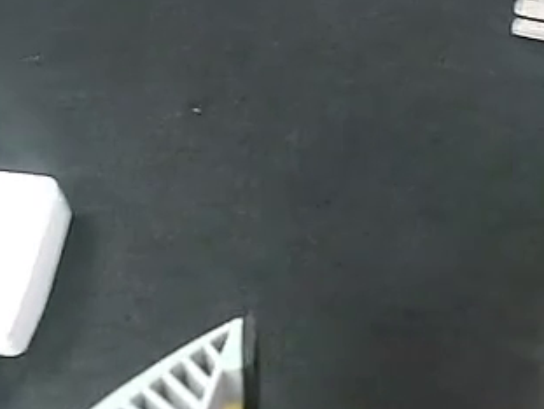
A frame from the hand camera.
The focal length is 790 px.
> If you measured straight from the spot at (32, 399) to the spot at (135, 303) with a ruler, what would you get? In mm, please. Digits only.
39
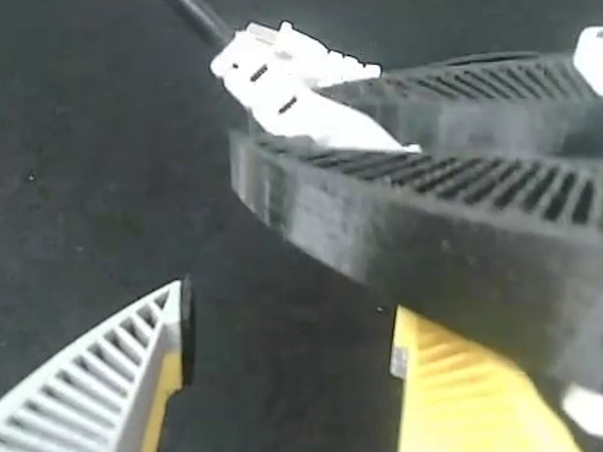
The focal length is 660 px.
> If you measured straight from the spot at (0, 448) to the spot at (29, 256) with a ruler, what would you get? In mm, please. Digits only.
184
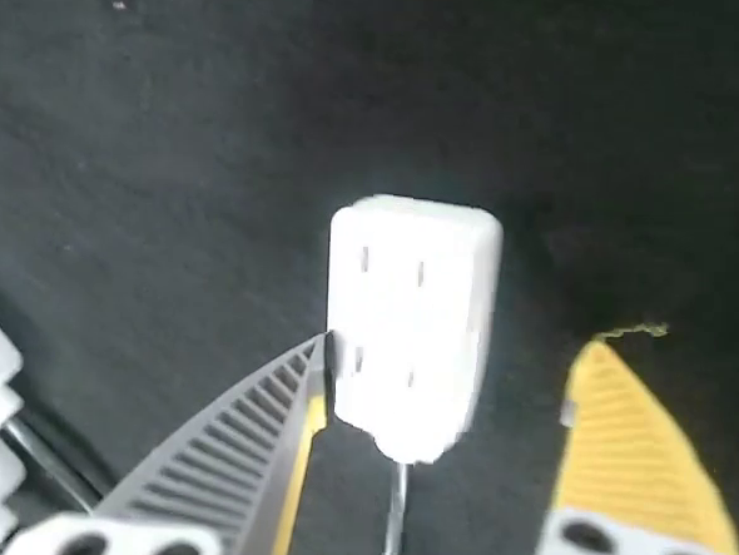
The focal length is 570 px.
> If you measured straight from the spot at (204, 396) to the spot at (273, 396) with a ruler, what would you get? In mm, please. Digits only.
50
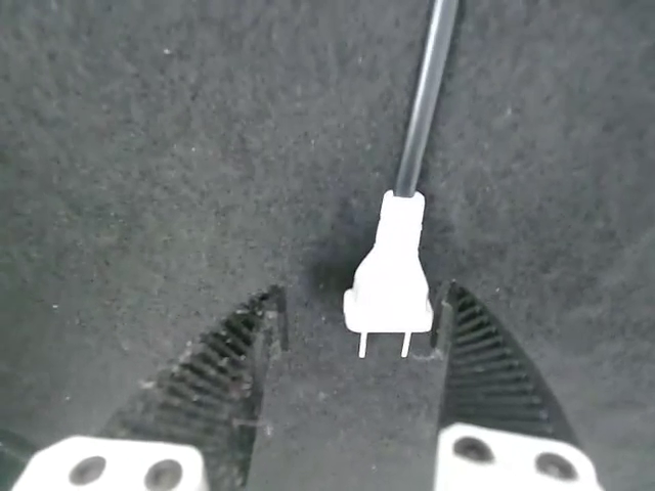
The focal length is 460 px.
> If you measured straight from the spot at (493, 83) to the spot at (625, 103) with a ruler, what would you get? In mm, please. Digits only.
29
